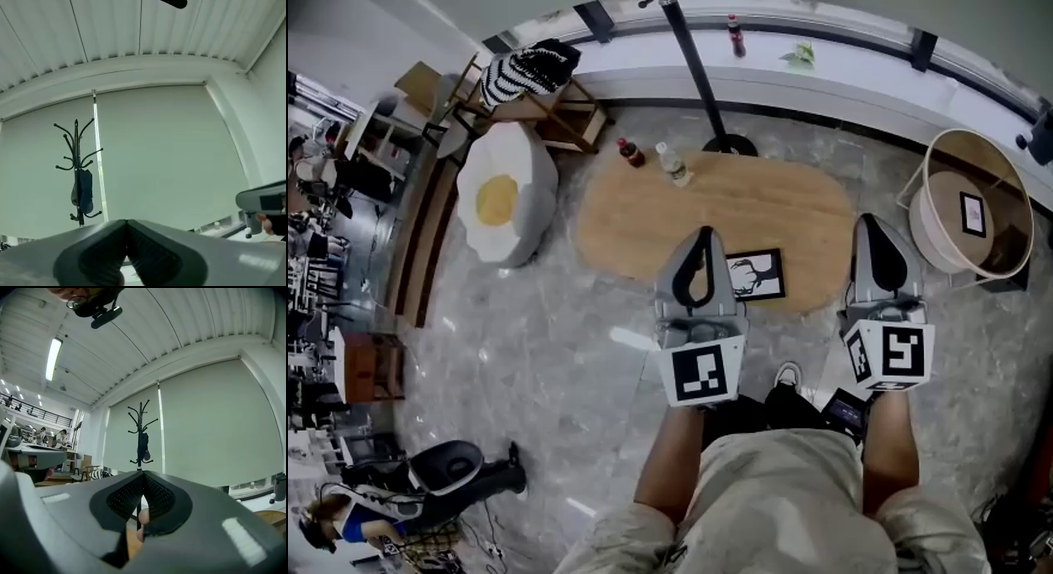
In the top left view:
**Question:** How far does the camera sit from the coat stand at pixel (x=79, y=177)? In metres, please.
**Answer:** About 0.688 m from the camera.

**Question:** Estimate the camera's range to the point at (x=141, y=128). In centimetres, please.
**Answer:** Maybe 148.0 cm.

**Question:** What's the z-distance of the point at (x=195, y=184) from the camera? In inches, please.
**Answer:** Maybe 50.2 in.

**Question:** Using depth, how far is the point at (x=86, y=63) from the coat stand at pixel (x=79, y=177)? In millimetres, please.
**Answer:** ~1604 mm

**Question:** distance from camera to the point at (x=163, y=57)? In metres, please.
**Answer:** Depth: 1.658 m.

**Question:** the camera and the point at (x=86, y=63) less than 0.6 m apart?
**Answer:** no

